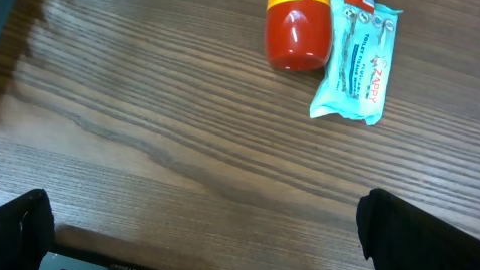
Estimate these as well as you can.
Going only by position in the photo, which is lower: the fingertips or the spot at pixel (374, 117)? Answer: The fingertips
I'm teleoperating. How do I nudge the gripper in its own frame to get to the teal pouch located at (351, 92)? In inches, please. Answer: 5.3 inches to the right, then 2.5 inches down, then 8.1 inches forward
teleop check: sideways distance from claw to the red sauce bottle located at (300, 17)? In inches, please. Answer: 3.1 inches to the right
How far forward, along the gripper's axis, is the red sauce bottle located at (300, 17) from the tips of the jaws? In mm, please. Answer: 211 millimeters
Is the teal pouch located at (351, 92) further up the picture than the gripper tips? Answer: Yes
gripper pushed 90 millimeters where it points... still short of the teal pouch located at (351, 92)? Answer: Yes
